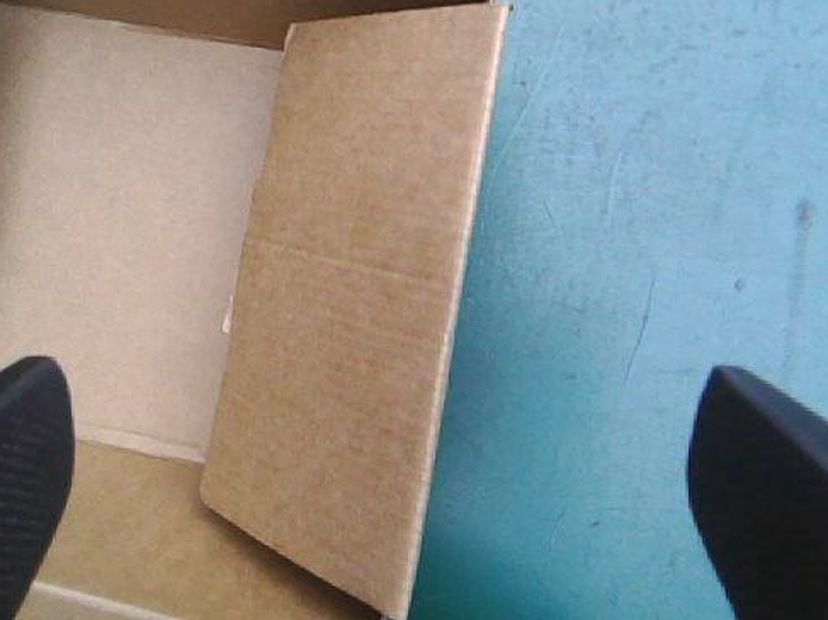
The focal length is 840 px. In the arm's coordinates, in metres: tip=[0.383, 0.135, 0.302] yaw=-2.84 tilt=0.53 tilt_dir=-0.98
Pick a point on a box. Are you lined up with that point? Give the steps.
Box: pixel (102, 208)
Going straight down, the gripper lands at: (438, 379)
Error right in the image ≈ -0.152 m
Error up in the image ≈ 0.060 m
Image right, in the arm's axes = (cos(yaw), sin(yaw)) = (cos(-2.84), sin(-2.84)) = (-0.955, -0.297)
Image up, in the arm's axes = (-sin(yaw), cos(yaw)) = (0.297, -0.955)
Move = error right · image right + error up · image up = -0.152 · (-0.955, -0.297) + 0.060 · (0.297, -0.955) = (0.163, -0.012) m
Goal = tip + move = (0.383, 0.135) + (0.163, -0.012) = (0.546, 0.123) m
Length of the move = √(0.163² + (-0.012)²) = 0.163 m
Lined up (within 0.02 m)? 0.163 ≥ 0.02, so no
